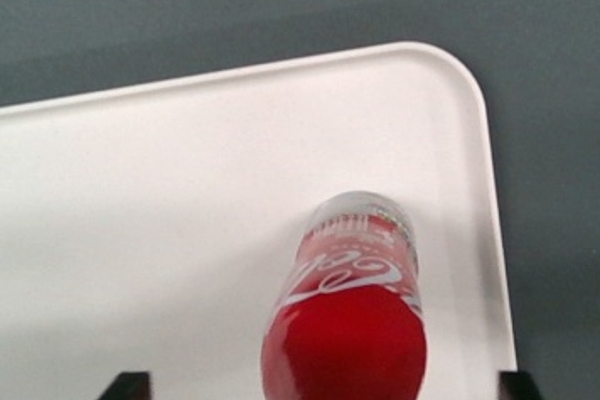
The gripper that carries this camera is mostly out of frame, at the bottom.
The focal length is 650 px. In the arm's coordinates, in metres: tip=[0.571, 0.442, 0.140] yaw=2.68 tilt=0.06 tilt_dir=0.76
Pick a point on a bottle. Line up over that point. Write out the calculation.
Bottle: at (344, 341)
Going straight down, the gripper lands at: (318, 382)
Error right in the picture ≈ 0.006 m
Error up in the picture ≈ 0.002 m
Picture right, in the arm's axes = (cos(yaw), sin(yaw)) = (cos(2.68), sin(2.68)) = (-0.895, 0.445)
Picture up, in the arm's axes = (-sin(yaw), cos(yaw)) = (-0.445, -0.895)
Move = error right × picture right + error up × picture up = 0.006 × (-0.895, 0.445) + 0.002 × (-0.445, -0.895) = (-0.006, 0.001) m
Target = tip + move = (0.571, 0.442) + (-0.006, 0.001) = (0.565, 0.443) m
Length of the move = √((-0.006)² + 0.001²) = 0.006 m
Lined up before moving (within 0.02 m)? 0.006 < 0.02, so yes
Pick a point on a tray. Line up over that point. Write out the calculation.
Tray: at (10, 257)
Going straight down, the gripper lands at: (318, 382)
Error right in the picture ≈ -0.162 m
Error up in the picture ≈ -0.016 m (measured parallel to the ground, though from here the point appears above the landing spot)
Picture right, in the arm's axes = (cos(yaw), sin(yaw)) = (cos(2.68), sin(2.68)) = (-0.895, 0.445)
Picture up, in the arm's axes = (-sin(yaw), cos(yaw)) = (-0.445, -0.895)
Move = error right × picture right + error up × picture up = -0.162 × (-0.895, 0.445) + (-0.016) × (-0.445, -0.895) = (0.152, -0.058) m
Target = tip + move = (0.571, 0.442) + (0.152, -0.058) = (0.723, 0.384) m
Length of the move = √(0.152² + (-0.058)²) = 0.163 m
Lined up before moving (within 0.02 m)? 0.163 ≥ 0.02, so no
